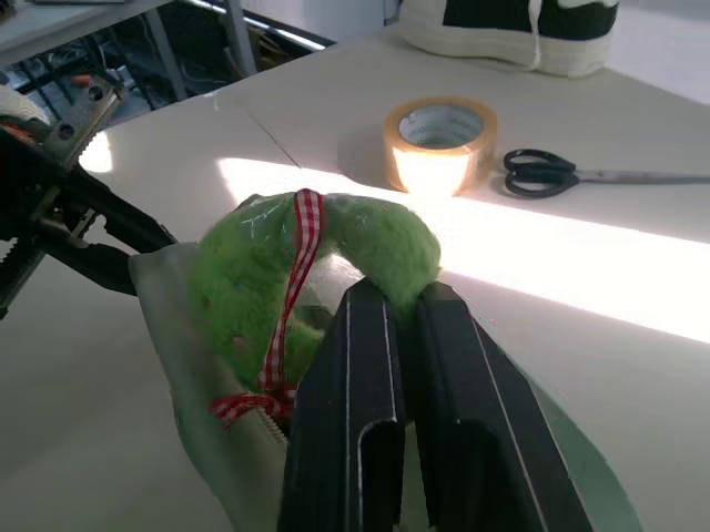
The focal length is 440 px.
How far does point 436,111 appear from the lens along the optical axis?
43.4 cm

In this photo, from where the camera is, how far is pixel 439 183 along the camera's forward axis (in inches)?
15.50

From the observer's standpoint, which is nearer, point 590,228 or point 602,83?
point 590,228

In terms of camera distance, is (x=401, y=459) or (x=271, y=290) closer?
(x=401, y=459)

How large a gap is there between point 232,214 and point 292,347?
41 millimetres

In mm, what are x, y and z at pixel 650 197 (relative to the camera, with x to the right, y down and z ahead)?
(253, -58, 364)

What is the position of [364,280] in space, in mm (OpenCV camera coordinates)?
(3, 3, 91)

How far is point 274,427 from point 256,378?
0.046ft

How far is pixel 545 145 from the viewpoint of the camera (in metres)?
0.43

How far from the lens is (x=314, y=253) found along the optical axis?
103 mm

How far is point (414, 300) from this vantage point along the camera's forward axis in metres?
0.08

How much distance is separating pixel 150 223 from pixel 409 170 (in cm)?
24.6

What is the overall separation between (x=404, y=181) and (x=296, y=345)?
31.9 cm

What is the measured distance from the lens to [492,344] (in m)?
0.07

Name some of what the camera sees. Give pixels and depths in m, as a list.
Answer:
- red checked ribbon [291, 300]: 0.107 m

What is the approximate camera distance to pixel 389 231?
90mm

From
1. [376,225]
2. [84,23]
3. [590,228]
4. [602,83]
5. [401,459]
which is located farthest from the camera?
[84,23]

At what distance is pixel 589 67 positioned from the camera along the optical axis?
0.50m
